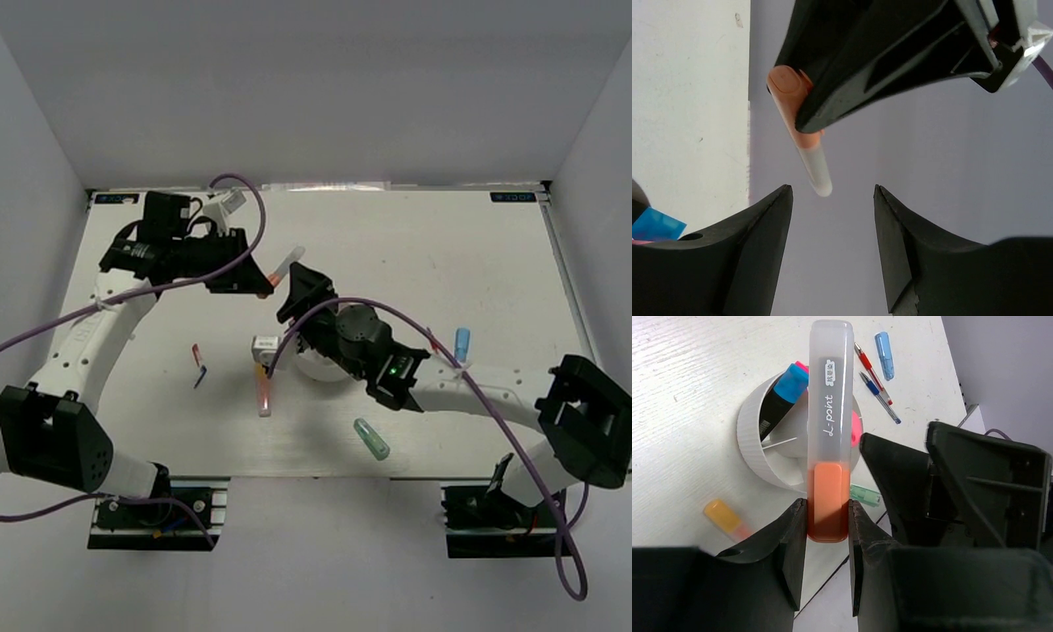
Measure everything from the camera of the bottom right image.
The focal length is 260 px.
**Which is closer: the held highlighter at (830, 447), the white cup at (749, 425)?**
The held highlighter.

**What's the depth of the blue highlighter at (885, 354) in this frame? Answer in centimeters.**
~48.6cm.

**Out of the table at (685, 375) and the surface at (868, 506), which is closer in?**
The table at (685, 375).

**What is the depth value of the surface at (1034, 522)? Answer in centimeters.**
~14.2cm.

**Compared with the surface at (908, 339), is the surface at (836, 556) closer to the camera?**
Yes.

**Could you work out the distance between the white cup at (749, 425) and the blue highlighter at (885, 354)? Answer in centimeters.**
~33.1cm.

**Is it the case that the surface at (819, 618) is closer to the camera than the surface at (832, 515)?**
No.

**Estimate the distance that separates the held highlighter at (830, 447) and the table at (685, 375). Answer in centimeters.**
~25.6cm.

